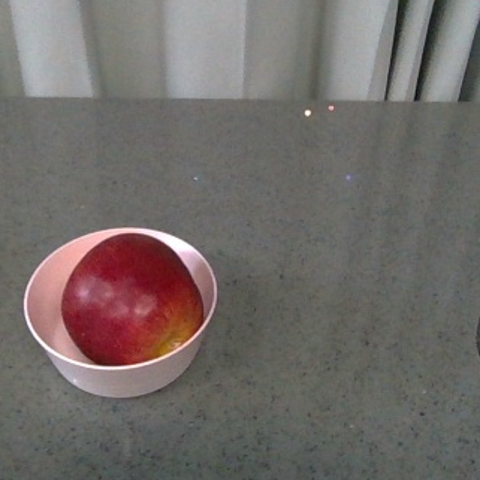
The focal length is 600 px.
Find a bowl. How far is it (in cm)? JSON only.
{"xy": [111, 382], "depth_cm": 35.1}
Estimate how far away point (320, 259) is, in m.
0.474
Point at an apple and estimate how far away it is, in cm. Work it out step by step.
Position in the image: (130, 304)
Edge pixels: (72, 339), (183, 265)
Span in pixels = √((183 − 72)² + (339 − 265)²) = 133 px
Real span ≈ 8.1 cm
Distance = focal length × real span / span in pixels = 600 × 8.1 / 133 = 36.5 cm
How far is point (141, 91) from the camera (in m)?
0.741
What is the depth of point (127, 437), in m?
0.343
